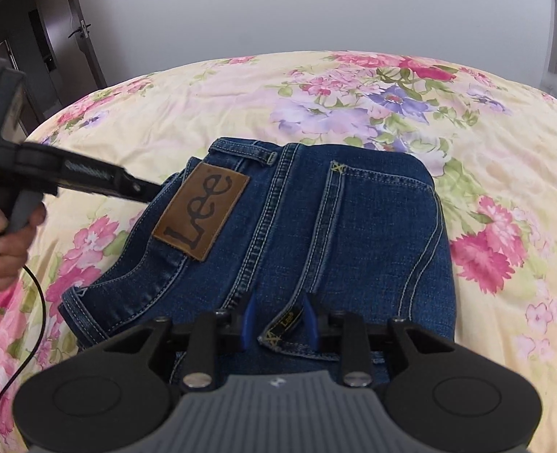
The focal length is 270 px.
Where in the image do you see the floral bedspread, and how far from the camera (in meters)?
(499,174), 0.232 meters

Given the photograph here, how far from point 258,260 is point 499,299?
18.7cm

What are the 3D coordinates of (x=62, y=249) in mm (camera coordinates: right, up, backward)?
(-267, -26, -256)

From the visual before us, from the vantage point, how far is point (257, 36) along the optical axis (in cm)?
139.1

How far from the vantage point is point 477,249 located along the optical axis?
0.183 meters

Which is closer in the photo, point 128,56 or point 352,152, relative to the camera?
point 352,152

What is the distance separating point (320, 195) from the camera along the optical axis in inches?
6.95

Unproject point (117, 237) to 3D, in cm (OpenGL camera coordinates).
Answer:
(-17.5, -1.1, -25.7)

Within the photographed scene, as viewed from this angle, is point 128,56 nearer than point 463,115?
No

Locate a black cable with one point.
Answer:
(44, 320)

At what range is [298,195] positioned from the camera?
0.179 m

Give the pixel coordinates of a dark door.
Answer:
(53, 47)

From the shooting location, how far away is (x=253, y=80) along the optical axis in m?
0.456

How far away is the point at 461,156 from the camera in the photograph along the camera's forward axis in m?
0.253

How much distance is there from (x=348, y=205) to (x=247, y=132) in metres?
0.215

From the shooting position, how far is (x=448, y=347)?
0.063 metres

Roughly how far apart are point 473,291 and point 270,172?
177 mm

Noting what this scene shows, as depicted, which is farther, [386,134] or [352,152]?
[386,134]

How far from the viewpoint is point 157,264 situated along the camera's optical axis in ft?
0.562

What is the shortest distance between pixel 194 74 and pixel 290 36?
1132mm
